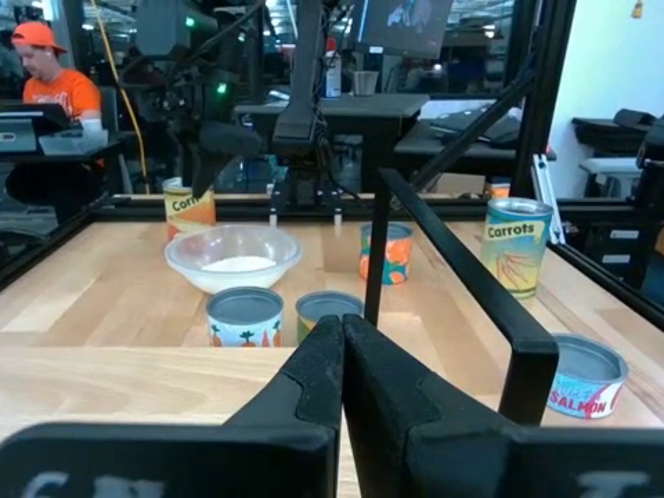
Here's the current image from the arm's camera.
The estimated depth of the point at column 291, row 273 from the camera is 0.56 m.
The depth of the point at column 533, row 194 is 0.75 m.
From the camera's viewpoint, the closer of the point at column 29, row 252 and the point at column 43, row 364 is the point at column 43, row 364.
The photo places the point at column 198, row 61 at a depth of 0.47 m.
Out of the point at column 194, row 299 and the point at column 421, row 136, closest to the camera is the point at column 194, row 299.
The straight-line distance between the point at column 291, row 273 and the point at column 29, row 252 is 0.35 m.
